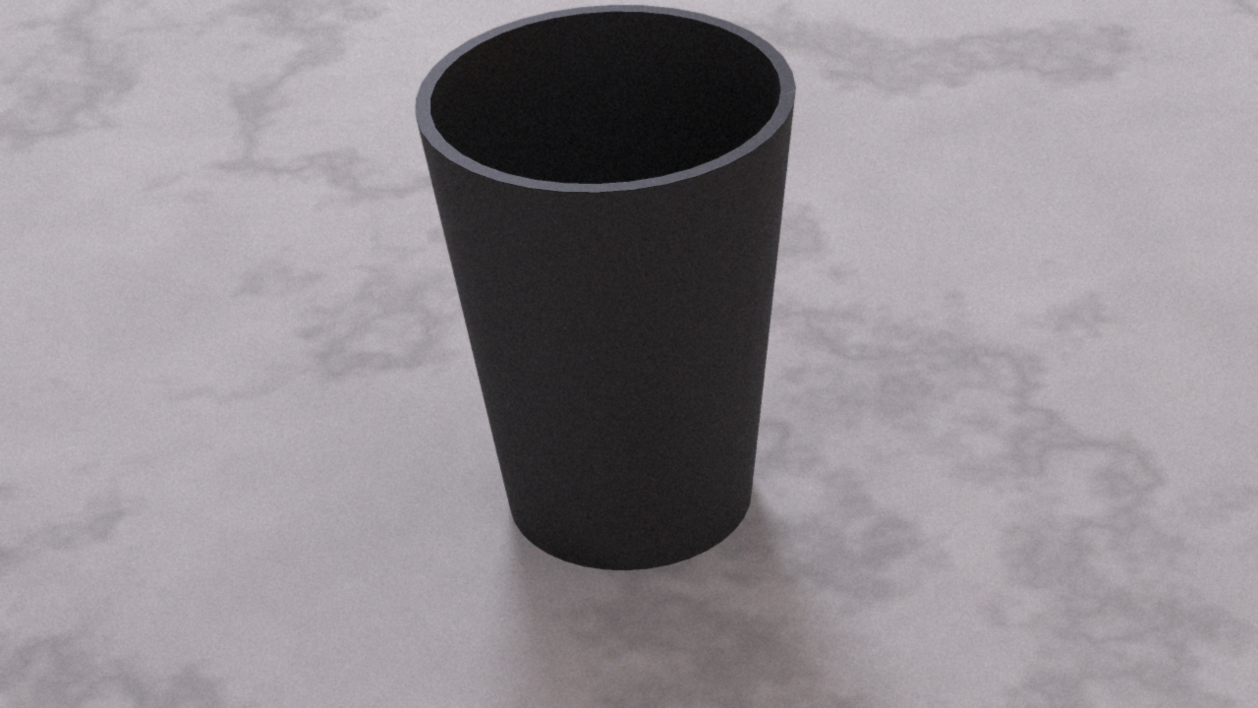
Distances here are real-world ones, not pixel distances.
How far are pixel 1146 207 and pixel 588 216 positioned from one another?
22.1 cm

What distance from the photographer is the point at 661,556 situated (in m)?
0.599

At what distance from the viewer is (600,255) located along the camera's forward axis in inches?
21.42

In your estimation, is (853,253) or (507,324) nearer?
(507,324)

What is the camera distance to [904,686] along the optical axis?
0.565m

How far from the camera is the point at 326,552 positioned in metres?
0.611

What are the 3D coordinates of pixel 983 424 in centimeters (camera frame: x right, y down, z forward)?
(8.0, 1.6, 63.7)

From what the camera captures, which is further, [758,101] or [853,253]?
[853,253]

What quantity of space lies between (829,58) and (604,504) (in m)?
0.233

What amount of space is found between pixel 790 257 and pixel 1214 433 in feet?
0.398

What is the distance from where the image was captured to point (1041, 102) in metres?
0.756

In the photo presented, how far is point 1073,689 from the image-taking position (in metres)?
0.562

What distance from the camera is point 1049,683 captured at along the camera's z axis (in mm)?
564

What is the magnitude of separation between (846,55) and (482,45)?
0.218 metres

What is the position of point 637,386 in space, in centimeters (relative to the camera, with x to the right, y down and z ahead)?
(0.2, 0.7, 56.7)

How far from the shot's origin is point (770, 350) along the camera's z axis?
26.22 inches

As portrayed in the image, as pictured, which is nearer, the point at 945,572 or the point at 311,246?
the point at 945,572
